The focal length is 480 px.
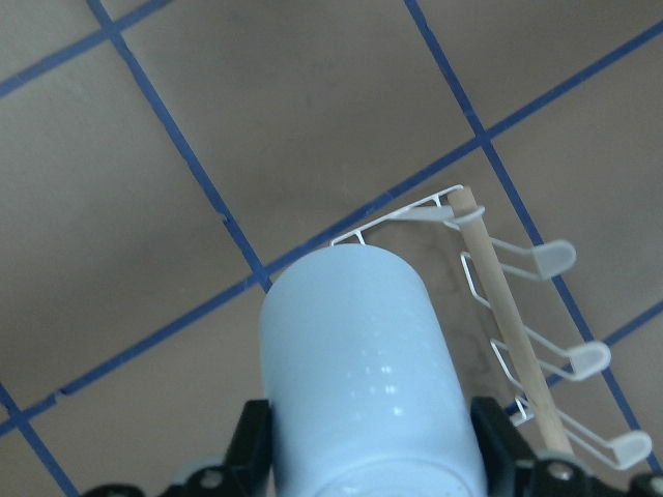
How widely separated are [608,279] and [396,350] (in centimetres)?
41.1

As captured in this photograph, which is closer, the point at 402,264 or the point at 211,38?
the point at 402,264

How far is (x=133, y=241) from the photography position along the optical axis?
0.414m

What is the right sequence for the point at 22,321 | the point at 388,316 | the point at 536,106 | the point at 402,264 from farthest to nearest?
the point at 536,106, the point at 22,321, the point at 402,264, the point at 388,316

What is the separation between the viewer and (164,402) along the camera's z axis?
424mm

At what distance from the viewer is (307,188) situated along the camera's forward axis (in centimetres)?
43.0

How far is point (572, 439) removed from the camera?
471mm

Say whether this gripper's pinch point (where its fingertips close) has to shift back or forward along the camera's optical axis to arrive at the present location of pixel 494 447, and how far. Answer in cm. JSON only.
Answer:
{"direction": "back", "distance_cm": 3.1}

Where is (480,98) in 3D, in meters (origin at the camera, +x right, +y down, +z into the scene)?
(0.136, -0.139, 0.446)

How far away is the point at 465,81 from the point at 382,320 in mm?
354

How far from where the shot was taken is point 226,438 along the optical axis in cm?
43.2

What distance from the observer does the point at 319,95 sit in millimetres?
427

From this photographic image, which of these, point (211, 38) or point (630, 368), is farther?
point (630, 368)

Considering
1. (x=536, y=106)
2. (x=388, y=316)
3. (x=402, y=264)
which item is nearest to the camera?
(x=388, y=316)

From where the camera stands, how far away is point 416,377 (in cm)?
14.2

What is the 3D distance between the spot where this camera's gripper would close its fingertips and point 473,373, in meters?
0.328

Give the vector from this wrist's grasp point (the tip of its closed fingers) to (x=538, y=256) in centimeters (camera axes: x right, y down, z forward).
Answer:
(11.4, -5.3, 13.7)

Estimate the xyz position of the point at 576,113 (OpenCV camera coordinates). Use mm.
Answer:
(232, -129, 459)

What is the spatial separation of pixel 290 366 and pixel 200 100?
1.073ft

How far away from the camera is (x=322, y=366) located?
0.144 meters

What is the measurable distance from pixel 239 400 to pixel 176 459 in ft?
0.248

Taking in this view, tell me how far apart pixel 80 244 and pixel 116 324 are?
2.93 inches

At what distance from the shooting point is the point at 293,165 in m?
0.428

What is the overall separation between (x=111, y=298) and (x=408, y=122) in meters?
0.304

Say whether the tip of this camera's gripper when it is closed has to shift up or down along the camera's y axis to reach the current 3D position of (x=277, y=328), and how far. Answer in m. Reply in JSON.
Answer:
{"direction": "up", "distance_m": 0.030}

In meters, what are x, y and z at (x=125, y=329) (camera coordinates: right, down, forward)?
(-0.180, 0.070, 0.417)

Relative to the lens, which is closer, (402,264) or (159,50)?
(402,264)
